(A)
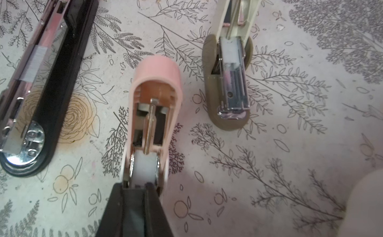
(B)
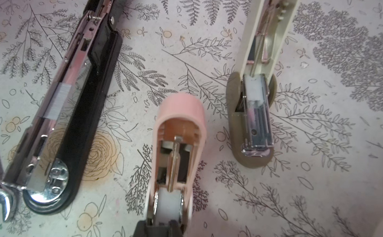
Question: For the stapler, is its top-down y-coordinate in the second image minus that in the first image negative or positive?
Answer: positive

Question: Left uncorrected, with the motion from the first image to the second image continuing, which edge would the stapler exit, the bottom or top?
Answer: bottom

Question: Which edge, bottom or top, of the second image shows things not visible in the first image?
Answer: top

